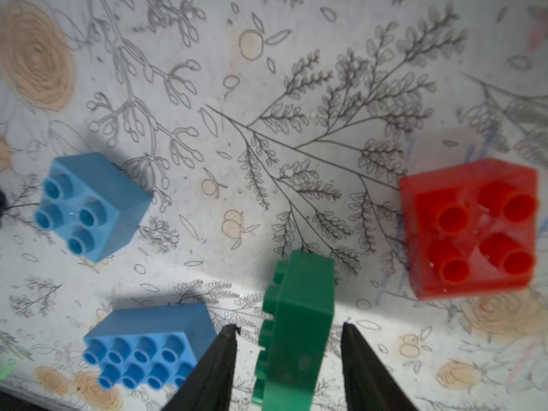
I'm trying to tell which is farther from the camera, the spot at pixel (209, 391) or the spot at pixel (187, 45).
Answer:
Between the spot at pixel (209, 391) and the spot at pixel (187, 45), the more distant from the lens is the spot at pixel (187, 45).
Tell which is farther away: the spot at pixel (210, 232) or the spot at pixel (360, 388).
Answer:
Of the pair the spot at pixel (210, 232) and the spot at pixel (360, 388), the one farther out is the spot at pixel (210, 232).
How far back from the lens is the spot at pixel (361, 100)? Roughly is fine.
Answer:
As far as I can tell, the spot at pixel (361, 100) is 80 mm from the camera.
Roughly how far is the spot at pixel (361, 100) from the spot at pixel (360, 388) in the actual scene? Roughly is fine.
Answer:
The estimated distance from the spot at pixel (360, 388) to the spot at pixel (361, 100) is 89 mm.
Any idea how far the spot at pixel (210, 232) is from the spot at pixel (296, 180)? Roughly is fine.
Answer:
Taking depth into account, the spot at pixel (210, 232) and the spot at pixel (296, 180) are 48 mm apart.
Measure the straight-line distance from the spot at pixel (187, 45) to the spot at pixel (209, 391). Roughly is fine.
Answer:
The distance separating the spot at pixel (187, 45) and the spot at pixel (209, 391) is roughly 108 mm.
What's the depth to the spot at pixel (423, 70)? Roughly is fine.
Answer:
From the viewpoint of this photo, the spot at pixel (423, 70) is 73 mm away.
